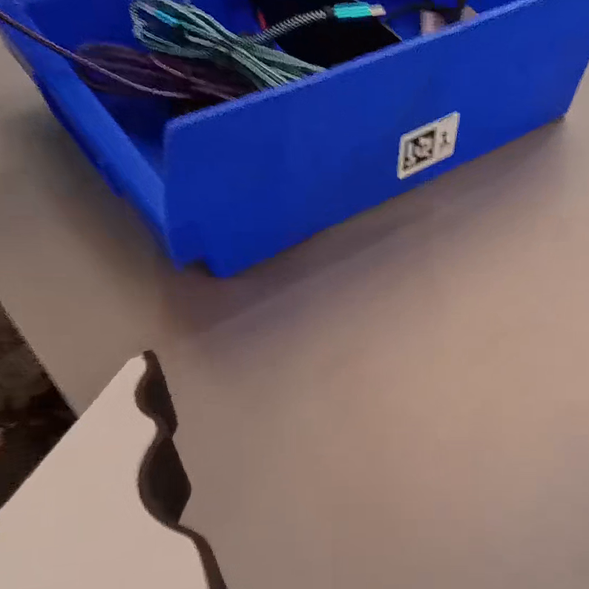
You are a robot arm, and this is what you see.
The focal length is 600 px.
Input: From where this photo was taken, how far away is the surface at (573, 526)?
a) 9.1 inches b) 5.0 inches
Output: a
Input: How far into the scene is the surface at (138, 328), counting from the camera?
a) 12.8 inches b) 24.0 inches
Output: a
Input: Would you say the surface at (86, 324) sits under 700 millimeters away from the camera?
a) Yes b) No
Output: a
